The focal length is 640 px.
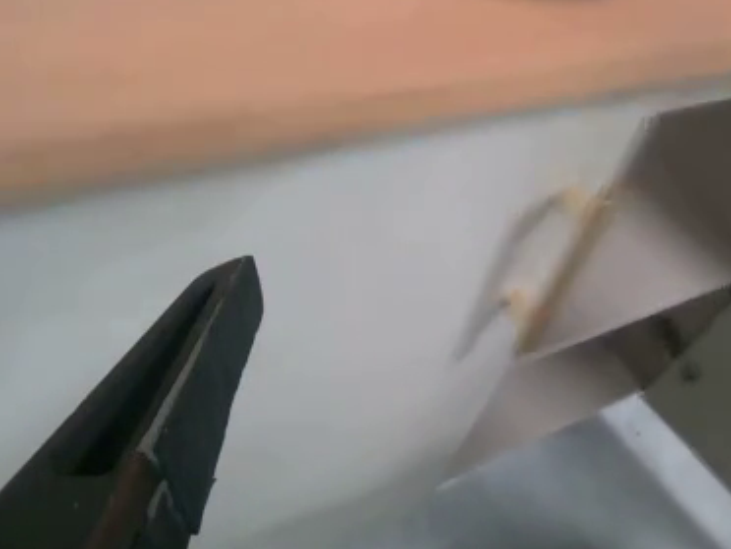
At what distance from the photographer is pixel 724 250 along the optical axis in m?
0.688

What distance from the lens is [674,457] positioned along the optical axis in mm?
999

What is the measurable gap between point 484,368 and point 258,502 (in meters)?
0.237

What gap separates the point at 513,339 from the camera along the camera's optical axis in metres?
0.548

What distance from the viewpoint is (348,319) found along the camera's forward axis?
399 mm

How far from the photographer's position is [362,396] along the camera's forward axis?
1.639 feet

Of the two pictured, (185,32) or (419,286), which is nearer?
(185,32)

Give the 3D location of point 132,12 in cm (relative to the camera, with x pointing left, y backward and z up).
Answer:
(6.6, -19.6, 7.5)

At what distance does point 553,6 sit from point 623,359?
29.93 inches

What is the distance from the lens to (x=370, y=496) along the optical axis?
724 mm

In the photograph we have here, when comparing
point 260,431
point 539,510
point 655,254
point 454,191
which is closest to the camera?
point 454,191

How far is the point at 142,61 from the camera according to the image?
0.598ft

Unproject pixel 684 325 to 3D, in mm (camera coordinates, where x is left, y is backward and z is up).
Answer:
(-428, -808, -68)

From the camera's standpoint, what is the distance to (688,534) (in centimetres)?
92.3

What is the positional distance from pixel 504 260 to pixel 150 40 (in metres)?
0.283

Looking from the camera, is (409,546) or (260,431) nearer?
(260,431)

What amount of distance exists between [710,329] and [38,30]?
0.799 meters

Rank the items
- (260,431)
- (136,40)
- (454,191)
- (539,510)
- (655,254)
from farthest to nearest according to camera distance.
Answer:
(539,510), (655,254), (260,431), (454,191), (136,40)

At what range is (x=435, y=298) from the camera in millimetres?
424

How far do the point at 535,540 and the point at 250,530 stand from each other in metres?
0.461

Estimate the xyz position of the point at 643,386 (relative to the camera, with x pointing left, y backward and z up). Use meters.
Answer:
(-0.410, -0.894, -0.165)

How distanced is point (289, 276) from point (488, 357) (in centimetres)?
27.1
